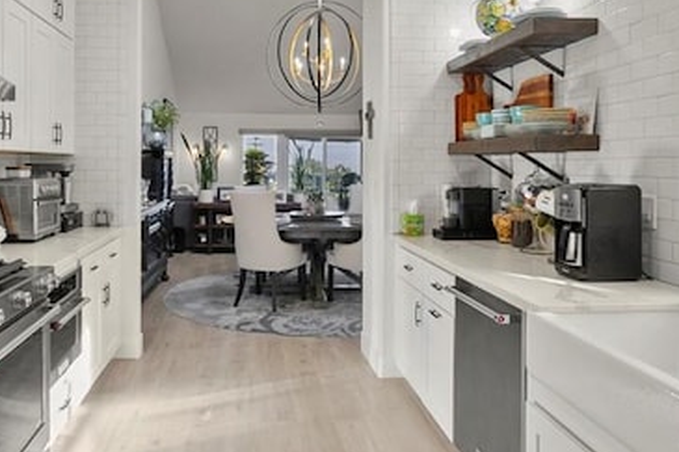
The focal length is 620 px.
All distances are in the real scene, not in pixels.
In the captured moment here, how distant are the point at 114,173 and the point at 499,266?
249 cm

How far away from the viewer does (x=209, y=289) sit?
20.4 ft

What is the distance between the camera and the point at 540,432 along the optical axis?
1.97m

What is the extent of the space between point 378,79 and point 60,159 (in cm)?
212

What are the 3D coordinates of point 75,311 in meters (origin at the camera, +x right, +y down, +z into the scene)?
(-1.18, 0.38, 2.67)

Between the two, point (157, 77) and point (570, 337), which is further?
point (157, 77)

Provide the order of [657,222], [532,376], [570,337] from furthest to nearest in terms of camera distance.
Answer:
[657,222] > [532,376] > [570,337]

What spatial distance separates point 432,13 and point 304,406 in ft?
7.82

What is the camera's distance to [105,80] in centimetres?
380

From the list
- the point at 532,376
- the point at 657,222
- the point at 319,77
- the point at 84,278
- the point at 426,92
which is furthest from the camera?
the point at 319,77

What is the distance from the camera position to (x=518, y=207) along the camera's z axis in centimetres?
325

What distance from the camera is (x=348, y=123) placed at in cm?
960

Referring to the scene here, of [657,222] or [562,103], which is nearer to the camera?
[657,222]

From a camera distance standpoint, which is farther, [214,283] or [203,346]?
[214,283]

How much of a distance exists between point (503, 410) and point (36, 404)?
1678mm

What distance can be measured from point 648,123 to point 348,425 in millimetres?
1906

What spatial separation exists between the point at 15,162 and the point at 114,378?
1.42 m

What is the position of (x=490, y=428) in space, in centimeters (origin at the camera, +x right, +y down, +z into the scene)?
(53, 72, 234)

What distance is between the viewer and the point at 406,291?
11.3ft

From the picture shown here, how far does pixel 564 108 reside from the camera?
282 centimetres

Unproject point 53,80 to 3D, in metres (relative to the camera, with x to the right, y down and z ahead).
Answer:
(-1.63, -0.82, 3.31)

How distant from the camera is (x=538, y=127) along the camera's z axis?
2.79 m

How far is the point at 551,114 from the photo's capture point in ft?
9.08
